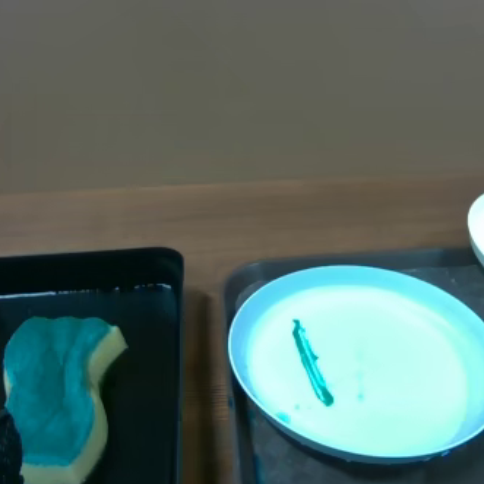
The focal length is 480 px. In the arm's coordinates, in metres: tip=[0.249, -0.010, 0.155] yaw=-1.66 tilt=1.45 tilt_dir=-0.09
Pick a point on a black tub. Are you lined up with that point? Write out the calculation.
Black tub: pixel (154, 382)
Going straight down, the gripper lands: below the picture
Offset right in the picture ≈ -0.072 m
Offset up in the picture ≈ 0.168 m
Picture right, in the arm's axes = (cos(yaw), sin(yaw)) = (cos(-1.66), sin(-1.66)) = (-0.089, -0.996)
Picture up, in the arm's axes = (-sin(yaw), cos(yaw)) = (0.996, -0.089)
Move = offset right · picture right + offset up · picture up = -0.072 · (-0.089, -0.996) + 0.168 · (0.996, -0.089) = (0.174, 0.057) m
New position = tip + move = (0.249, -0.010) + (0.174, 0.057) = (0.423, 0.047) m
Distance to move = √(0.174² + 0.057²) = 0.183 m
Lined up (within 0.02 m)? 0.183 ≥ 0.02, so no
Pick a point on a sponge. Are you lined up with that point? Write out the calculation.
Sponge: pixel (59, 395)
Going straight down, the gripper lands: below the picture
Offset right in the picture ≈ -0.117 m
Offset up in the picture ≈ 0.130 m
Picture right, in the arm's axes = (cos(yaw), sin(yaw)) = (cos(-1.66), sin(-1.66)) = (-0.089, -0.996)
Picture up, in the arm's axes = (-sin(yaw), cos(yaw)) = (0.996, -0.089)
Move = offset right · picture right + offset up · picture up = -0.117 · (-0.089, -0.996) + 0.130 · (0.996, -0.089) = (0.140, 0.105) m
New position = tip + move = (0.249, -0.010) + (0.140, 0.105) = (0.389, 0.095) m
Distance to move = √(0.140² + 0.105²) = 0.175 m
Lined up (within 0.02 m)? 0.175 ≥ 0.02, so no
